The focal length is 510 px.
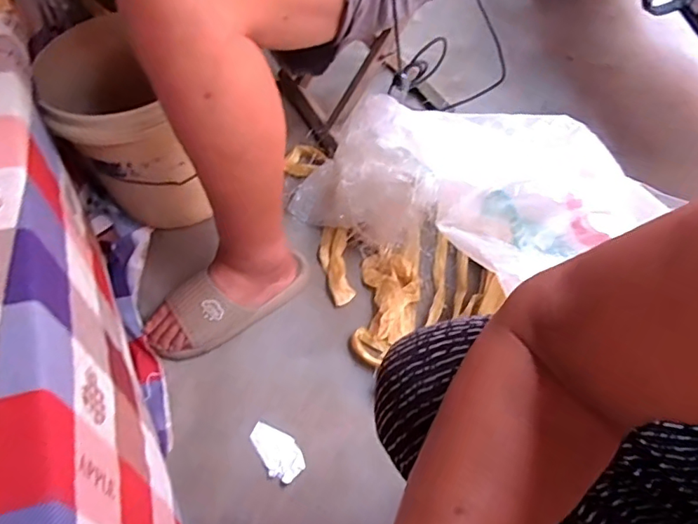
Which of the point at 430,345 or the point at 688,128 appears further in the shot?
the point at 688,128

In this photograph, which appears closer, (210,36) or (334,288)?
(210,36)

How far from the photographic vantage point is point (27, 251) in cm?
44.1

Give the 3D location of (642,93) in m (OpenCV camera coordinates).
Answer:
(0.629, -0.360, 1.079)

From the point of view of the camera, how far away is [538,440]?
0.234 m

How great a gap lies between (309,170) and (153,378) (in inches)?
17.28

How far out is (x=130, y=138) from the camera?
709 mm

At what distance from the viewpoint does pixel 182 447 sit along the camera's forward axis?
696 millimetres

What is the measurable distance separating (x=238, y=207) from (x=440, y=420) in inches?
18.25

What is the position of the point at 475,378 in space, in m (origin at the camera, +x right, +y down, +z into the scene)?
(0.063, 0.058, 0.252)

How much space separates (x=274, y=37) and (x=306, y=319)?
0.407 m

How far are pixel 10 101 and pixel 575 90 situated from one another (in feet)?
3.318

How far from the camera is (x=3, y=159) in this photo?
1.617ft

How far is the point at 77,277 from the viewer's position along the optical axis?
1.728 feet

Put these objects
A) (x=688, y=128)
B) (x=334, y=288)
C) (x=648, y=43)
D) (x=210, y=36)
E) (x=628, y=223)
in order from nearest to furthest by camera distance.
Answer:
1. (x=210, y=36)
2. (x=628, y=223)
3. (x=334, y=288)
4. (x=688, y=128)
5. (x=648, y=43)

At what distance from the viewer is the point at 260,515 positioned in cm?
64.3

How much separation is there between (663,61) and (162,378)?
1223mm

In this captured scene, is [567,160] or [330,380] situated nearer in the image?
[567,160]

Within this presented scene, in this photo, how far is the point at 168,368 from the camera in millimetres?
755

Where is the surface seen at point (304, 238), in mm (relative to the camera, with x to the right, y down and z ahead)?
(-76, -40, 881)

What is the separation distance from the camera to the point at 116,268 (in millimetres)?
839

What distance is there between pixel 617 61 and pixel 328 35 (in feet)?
2.640

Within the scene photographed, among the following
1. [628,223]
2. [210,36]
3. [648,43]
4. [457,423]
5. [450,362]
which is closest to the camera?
[457,423]
